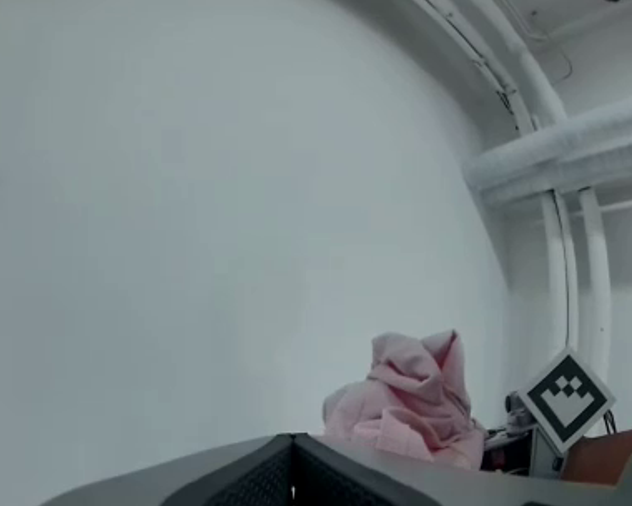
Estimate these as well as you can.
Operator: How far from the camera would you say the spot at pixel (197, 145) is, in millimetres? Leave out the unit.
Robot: 553
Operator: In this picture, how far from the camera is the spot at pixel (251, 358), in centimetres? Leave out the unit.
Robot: 49.5
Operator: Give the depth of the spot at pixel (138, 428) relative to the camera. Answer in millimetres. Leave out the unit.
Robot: 339
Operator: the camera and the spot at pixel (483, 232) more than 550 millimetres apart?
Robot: Yes.
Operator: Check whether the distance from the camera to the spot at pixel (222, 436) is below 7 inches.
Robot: No.
